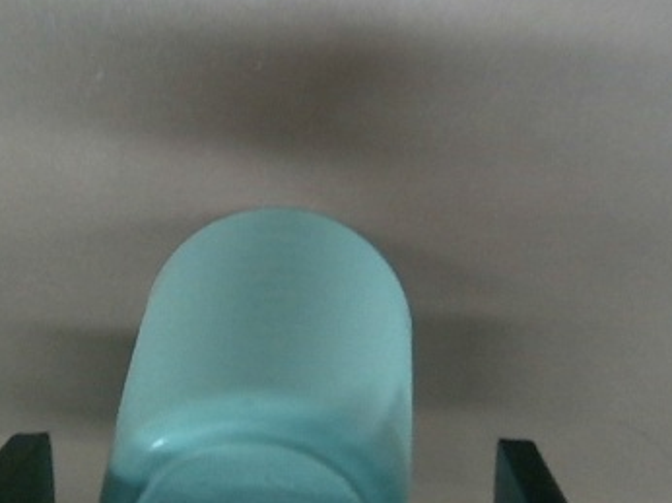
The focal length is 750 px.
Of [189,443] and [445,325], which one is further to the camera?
[445,325]

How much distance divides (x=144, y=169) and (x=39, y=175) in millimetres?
28

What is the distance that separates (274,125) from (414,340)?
0.07 metres

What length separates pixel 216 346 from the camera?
14.5 cm

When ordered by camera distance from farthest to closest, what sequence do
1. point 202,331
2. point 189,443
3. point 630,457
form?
point 630,457 > point 202,331 > point 189,443

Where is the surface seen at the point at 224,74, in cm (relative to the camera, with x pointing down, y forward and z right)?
(-4.5, 18.6, -2.8)

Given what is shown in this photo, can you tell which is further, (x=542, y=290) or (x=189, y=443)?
(x=542, y=290)

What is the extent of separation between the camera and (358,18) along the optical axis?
182 mm

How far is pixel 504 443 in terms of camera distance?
14.8 centimetres

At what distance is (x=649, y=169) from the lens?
0.20 m

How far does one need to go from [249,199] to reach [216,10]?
0.160 feet

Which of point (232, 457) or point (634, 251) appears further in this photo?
point (634, 251)

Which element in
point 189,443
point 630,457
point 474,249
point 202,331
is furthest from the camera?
point 630,457

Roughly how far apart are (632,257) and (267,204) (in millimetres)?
100

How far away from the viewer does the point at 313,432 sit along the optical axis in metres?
0.13

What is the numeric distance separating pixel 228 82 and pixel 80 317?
0.08 meters

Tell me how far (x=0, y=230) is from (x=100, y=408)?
5.8 centimetres

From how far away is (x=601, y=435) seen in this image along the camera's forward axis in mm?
224

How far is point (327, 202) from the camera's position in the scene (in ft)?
0.65

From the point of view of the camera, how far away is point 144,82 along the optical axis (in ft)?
0.61

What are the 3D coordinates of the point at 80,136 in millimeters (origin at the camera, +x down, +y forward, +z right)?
(-30, 191, -66)

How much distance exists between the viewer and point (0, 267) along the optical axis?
20.3cm

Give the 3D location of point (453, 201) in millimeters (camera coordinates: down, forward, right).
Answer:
(-14, 199, 31)
